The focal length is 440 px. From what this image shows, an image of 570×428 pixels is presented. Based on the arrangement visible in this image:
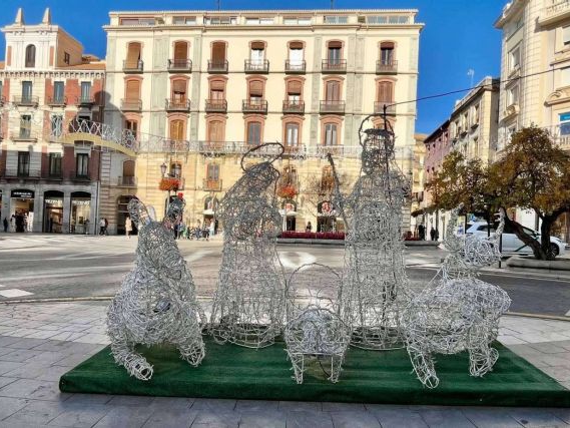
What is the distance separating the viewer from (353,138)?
33.0 m

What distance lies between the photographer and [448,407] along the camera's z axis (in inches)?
134

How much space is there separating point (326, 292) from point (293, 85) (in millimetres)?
27854

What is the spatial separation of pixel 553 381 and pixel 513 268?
11179 mm

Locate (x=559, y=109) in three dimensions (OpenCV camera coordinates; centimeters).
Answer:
(1601, -608, 2517)

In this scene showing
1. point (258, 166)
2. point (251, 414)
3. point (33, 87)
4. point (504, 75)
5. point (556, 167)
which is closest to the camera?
point (251, 414)

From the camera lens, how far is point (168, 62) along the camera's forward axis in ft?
116

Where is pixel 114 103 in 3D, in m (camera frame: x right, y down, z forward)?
(-13.62, -8.83, 35.69)

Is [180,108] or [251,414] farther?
[180,108]

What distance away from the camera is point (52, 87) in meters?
36.0

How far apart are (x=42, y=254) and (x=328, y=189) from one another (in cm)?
1791

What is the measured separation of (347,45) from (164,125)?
50.9 ft

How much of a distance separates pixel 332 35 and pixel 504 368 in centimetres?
3345

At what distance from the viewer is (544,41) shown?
2603 centimetres

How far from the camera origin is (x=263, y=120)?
34411mm

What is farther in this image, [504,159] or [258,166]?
[504,159]

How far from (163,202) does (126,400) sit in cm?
3204

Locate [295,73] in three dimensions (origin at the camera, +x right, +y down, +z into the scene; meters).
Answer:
(0.79, -10.91, 34.21)

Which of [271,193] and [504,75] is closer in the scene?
[271,193]

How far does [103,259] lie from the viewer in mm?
15144

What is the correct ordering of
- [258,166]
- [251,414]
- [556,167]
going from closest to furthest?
1. [251,414]
2. [258,166]
3. [556,167]

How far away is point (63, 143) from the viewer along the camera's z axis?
1364 inches

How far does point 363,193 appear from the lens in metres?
4.37
